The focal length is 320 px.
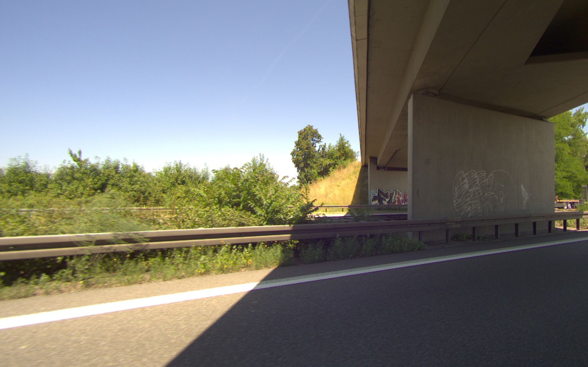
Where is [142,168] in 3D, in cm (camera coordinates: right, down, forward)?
(-1364, -130, 2901)

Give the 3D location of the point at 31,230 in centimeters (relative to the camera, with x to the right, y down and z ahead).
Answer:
(-396, 69, 489)

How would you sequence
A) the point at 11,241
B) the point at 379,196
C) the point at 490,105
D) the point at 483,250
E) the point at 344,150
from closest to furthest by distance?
the point at 11,241, the point at 483,250, the point at 490,105, the point at 379,196, the point at 344,150

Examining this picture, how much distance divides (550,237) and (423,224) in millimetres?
4528

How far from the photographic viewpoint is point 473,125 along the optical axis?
11.3 m

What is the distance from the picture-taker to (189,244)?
578cm

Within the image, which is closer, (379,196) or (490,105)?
(490,105)

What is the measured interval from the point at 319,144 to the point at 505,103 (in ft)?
136

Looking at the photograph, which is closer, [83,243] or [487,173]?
[83,243]

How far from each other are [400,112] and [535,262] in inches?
340

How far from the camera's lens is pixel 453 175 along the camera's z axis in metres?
10.7

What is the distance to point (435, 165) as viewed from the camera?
10300mm

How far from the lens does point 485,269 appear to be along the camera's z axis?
576cm

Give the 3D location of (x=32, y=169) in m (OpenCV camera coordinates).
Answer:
(-21.95, -1.11, 27.23)

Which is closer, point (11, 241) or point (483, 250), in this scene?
point (11, 241)

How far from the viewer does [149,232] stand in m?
5.28

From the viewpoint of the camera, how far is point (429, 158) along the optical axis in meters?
10.2

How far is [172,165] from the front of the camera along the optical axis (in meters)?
31.0

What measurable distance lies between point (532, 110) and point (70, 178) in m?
33.3

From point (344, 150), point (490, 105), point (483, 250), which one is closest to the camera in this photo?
point (483, 250)

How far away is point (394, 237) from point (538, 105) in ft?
31.5

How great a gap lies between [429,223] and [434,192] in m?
1.88

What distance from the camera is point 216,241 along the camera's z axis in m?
5.91
